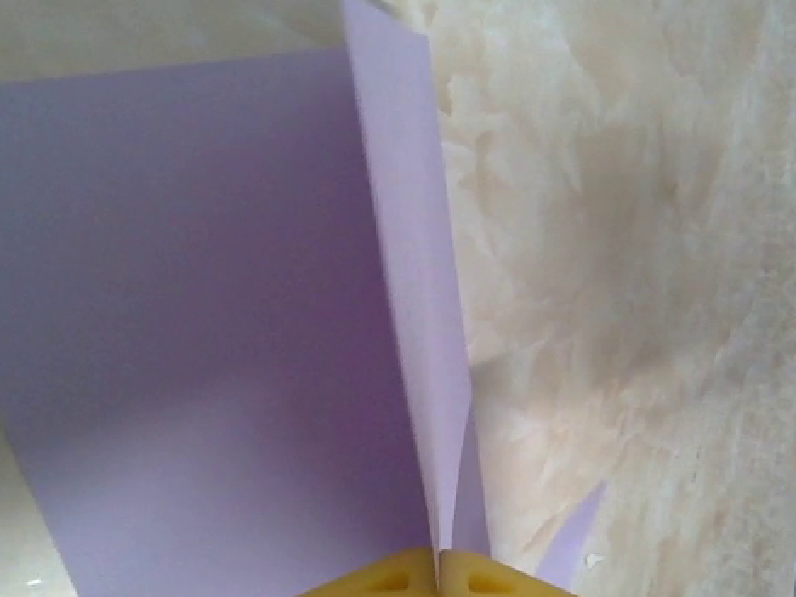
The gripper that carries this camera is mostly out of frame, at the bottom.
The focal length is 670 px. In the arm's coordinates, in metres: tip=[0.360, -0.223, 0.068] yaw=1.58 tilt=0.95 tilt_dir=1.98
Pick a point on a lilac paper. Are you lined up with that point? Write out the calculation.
Lilac paper: at (150, 240)
Where the gripper would land, going straight down: (219, 499)
Gap right in the picture ≈ -0.012 m
Gap up in the picture ≈ 0.047 m
Picture right, in the arm's axes = (cos(yaw), sin(yaw)) = (cos(1.58), sin(1.58)) = (-0.009, 1.000)
Picture up, in the arm's axes = (-sin(yaw), cos(yaw)) = (-1.000, -0.009)
Move = gap right * picture right + gap up * picture up = -0.012 * (-0.009, 1.000) + 0.047 * (-1.000, -0.009) = (-0.047, -0.012) m
Target = tip + move = (0.360, -0.223) + (-0.047, -0.012) = (0.313, -0.235) m
Length of the move = sqrt((-0.047)^2 + (-0.012)^2) = 0.049 m
Lined up (within 0.02 m)? 0.049 >= 0.02, so no
